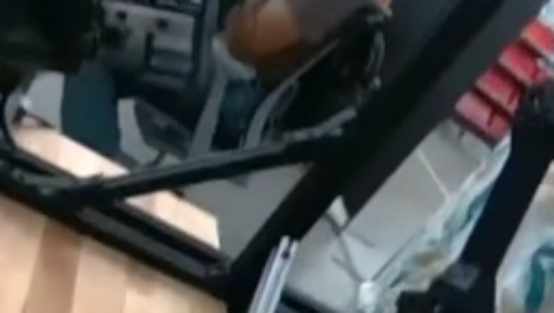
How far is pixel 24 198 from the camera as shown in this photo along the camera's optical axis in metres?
0.695

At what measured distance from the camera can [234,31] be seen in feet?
6.495

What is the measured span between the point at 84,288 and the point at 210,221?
0.279m

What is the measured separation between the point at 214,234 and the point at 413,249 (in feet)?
7.432

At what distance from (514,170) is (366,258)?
2.778m

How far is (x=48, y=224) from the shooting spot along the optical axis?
69.6cm

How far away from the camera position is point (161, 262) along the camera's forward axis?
2.483ft

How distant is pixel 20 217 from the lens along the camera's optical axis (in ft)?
2.221

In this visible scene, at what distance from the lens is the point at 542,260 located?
7.601 ft

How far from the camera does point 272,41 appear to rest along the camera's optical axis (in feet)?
6.479

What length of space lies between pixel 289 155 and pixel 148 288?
0.665 feet

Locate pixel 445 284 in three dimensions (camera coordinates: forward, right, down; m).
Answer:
(0.821, 0.197, 0.150)

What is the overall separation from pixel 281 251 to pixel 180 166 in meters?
0.143

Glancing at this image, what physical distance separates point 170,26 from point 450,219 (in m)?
2.712

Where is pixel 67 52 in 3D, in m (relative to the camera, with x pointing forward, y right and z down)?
(0.320, -0.097, -0.047)

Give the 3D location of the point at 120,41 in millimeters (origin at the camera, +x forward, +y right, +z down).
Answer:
(337, -75, -54)

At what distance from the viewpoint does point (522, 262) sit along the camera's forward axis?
237.1cm

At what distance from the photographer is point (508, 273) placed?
7.882 ft
